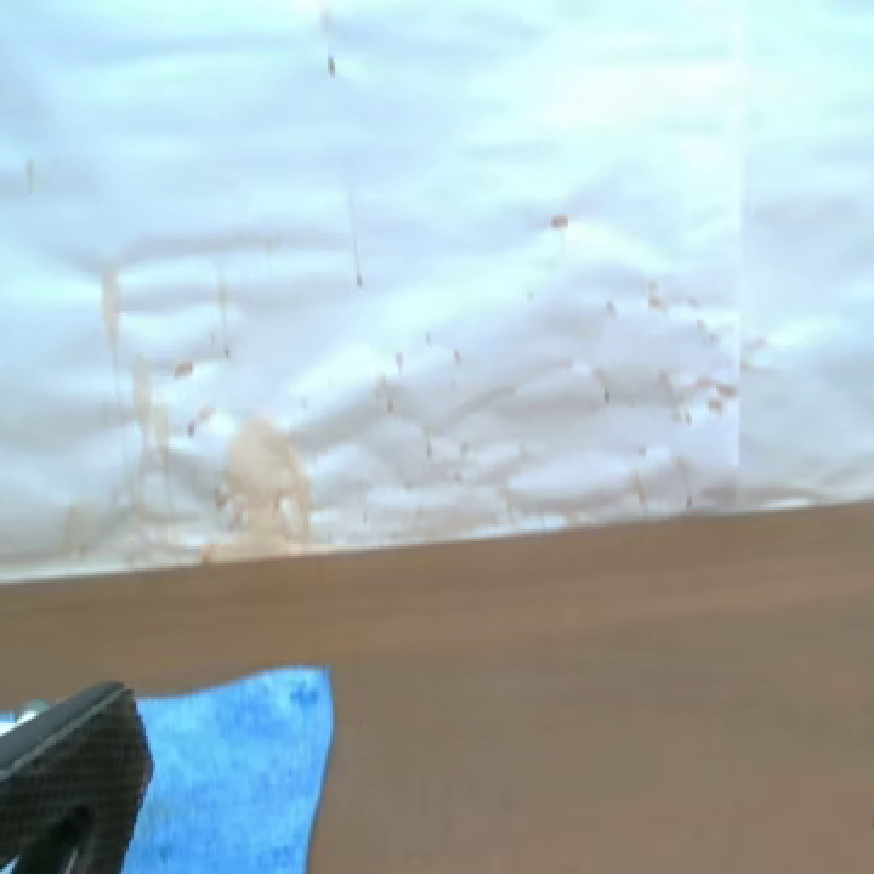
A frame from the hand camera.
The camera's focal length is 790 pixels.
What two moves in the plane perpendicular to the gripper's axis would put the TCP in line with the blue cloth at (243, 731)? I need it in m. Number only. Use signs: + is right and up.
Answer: [-0.161, -0.267]
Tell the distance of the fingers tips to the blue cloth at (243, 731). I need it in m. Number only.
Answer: 0.391
